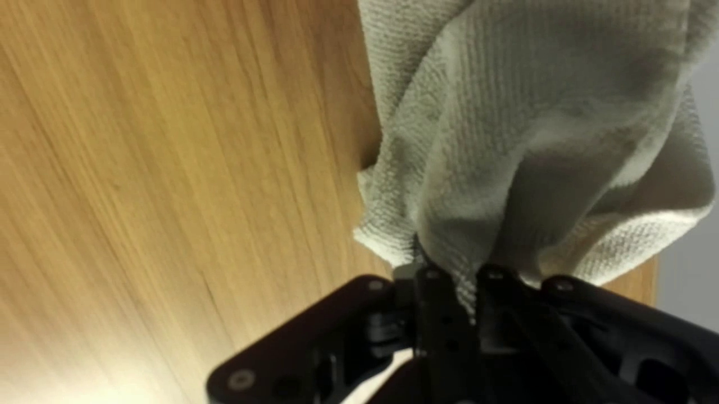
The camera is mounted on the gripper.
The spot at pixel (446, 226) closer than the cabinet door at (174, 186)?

Yes.

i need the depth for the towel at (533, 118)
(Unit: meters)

About 0.133 meters.

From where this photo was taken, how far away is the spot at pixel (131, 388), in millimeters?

It's roughly 257 millimeters from the lens.

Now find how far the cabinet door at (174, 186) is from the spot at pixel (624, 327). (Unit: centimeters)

17.7 centimeters

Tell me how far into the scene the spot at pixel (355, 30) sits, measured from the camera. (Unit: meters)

It's about 0.153 meters away.

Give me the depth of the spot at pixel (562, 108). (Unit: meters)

It's 0.133 meters away.

